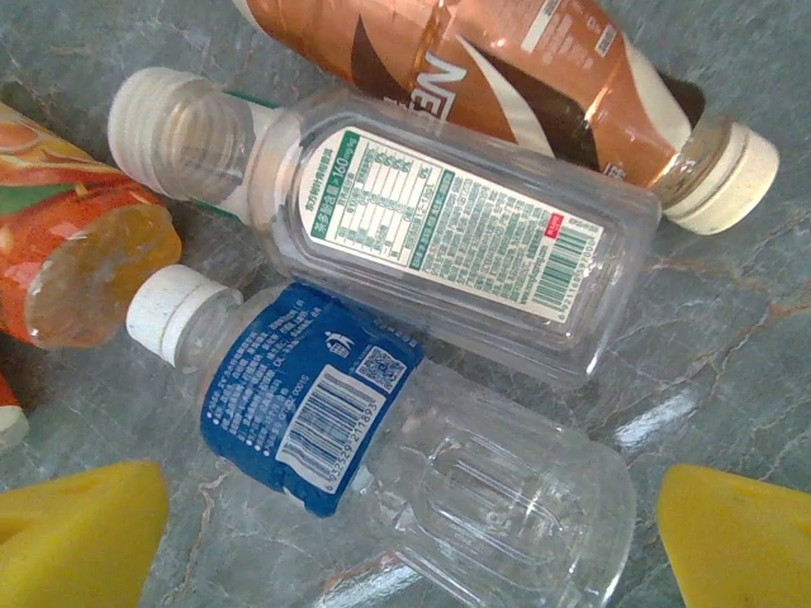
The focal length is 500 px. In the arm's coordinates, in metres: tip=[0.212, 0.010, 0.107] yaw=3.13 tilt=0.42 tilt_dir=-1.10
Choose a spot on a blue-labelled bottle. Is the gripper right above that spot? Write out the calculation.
Blue-labelled bottle: pixel (317, 405)
Going straight down, the gripper lands at: (447, 407)
Offset right in the image ≈ -0.031 m
Offset up in the image ≈ 0.005 m
Image right, in the arm's axes = (cos(yaw), sin(yaw)) = (cos(3.13), sin(3.13)) = (-1.000, 0.012)
Image up, in the arm's axes = (-sin(yaw), cos(yaw)) = (-0.012, -1.000)
Move = offset right · image right + offset up · image up = -0.031 · (-1.000, 0.012) + 0.005 · (-0.012, -1.000) = (0.031, -0.005) m
Target = tip + move = (0.212, 0.010) + (0.031, -0.005) = (0.243, 0.005) m
Distance to move = √(0.031² + (-0.005)²) = 0.031 m
Lined up (within 0.02 m)? 0.031 ≥ 0.02, so no
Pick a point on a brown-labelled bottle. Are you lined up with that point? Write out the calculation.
Brown-labelled bottle: pixel (507, 63)
Going straight down, the gripper lands at: (447, 407)
Offset right in the image ≈ 0.016 m
Offset up in the image ≈ 0.093 m
Image right, in the arm's axes = (cos(yaw), sin(yaw)) = (cos(3.13), sin(3.13)) = (-1.000, 0.012)
Image up, in the arm's axes = (-sin(yaw), cos(yaw)) = (-0.012, -1.000)
Move = offset right · image right + offset up · image up = 0.016 · (-1.000, 0.012) + 0.093 · (-0.012, -1.000) = (-0.017, -0.093) m
Target = tip + move = (0.212, 0.010) + (-0.017, -0.093) = (0.195, -0.083) m
Distance to move = √((-0.017)² + (-0.093)²) = 0.095 m
Lined up (within 0.02 m)? 0.095 ≥ 0.02, so no
